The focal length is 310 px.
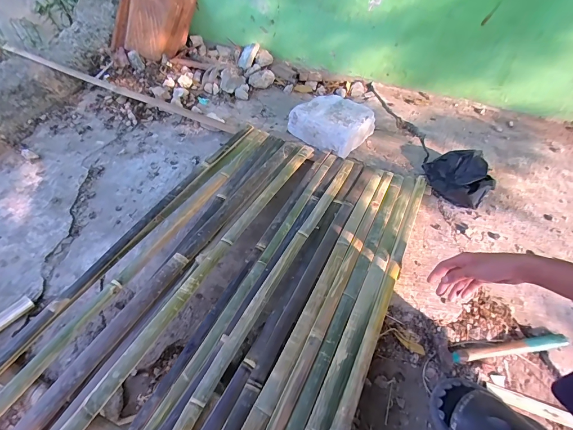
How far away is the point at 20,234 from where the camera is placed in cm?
81.5

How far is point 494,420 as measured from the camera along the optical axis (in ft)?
1.753

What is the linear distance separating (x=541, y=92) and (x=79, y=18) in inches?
74.85

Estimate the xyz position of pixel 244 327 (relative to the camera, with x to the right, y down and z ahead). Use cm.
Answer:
(-7.9, 21.4, 59.6)

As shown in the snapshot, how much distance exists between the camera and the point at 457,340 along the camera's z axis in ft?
2.245

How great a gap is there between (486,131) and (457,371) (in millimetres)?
830

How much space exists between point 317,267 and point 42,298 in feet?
2.061

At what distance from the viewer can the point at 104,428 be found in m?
0.495

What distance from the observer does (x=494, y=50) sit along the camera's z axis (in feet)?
3.338

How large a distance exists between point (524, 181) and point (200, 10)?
1416 millimetres

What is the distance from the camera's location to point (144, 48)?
133.6cm

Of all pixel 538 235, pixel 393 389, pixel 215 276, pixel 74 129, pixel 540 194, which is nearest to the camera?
pixel 393 389

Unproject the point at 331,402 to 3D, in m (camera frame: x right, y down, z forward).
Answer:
(0.077, 0.318, 0.532)

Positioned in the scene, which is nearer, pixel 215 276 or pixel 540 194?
pixel 215 276

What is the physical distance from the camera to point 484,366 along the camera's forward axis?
0.655 meters

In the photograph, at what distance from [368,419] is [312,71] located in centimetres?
122.7

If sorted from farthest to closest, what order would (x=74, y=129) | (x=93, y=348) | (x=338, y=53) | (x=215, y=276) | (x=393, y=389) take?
1. (x=338, y=53)
2. (x=74, y=129)
3. (x=215, y=276)
4. (x=393, y=389)
5. (x=93, y=348)

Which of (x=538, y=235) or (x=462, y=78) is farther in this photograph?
(x=462, y=78)

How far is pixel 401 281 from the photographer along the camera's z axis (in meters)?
0.740

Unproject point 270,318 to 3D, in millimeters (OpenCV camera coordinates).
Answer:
(-32, 205, 625)

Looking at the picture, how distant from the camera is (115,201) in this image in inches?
35.51

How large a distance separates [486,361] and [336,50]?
1.146m

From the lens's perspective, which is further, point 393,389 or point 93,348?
point 393,389
